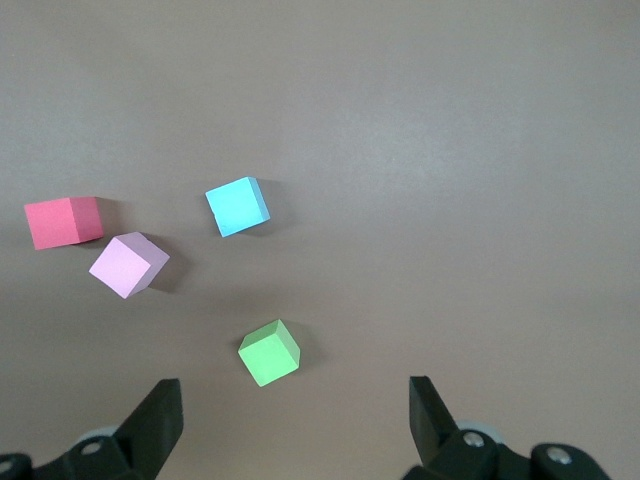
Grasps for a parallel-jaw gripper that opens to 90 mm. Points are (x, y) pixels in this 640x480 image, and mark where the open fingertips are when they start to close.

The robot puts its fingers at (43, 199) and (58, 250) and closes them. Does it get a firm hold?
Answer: Yes

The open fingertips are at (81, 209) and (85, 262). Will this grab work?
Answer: No

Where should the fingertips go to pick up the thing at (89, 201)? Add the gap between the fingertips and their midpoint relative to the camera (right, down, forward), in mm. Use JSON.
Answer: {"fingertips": [[77, 191], [78, 249]], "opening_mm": 80, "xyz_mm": [-332, -28, 522]}

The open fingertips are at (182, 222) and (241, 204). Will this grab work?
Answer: No

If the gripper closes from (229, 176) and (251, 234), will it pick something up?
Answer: Yes

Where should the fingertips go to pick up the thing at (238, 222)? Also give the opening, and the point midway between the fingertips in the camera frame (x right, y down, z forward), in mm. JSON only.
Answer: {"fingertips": [[212, 216], [268, 195]], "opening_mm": 81, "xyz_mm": [-110, -48, 521]}

